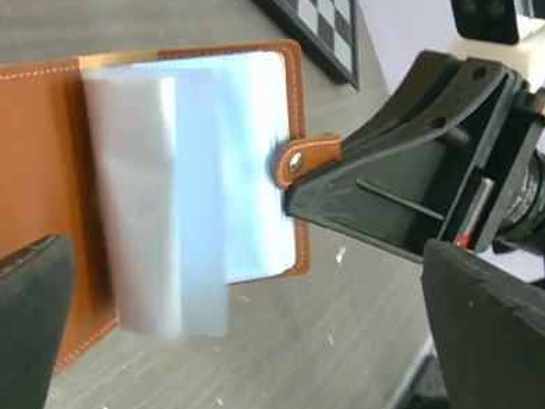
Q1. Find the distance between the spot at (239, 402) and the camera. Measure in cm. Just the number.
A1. 41.4

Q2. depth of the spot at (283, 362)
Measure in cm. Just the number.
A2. 46.7

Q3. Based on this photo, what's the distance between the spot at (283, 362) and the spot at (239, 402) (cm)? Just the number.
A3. 6.3

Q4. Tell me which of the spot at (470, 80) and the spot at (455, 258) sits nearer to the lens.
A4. spot at (455, 258)

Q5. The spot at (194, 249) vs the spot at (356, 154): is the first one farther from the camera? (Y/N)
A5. N

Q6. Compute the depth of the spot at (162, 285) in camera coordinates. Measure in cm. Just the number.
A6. 21.4

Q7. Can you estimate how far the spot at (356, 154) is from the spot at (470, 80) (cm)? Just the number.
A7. 6.7

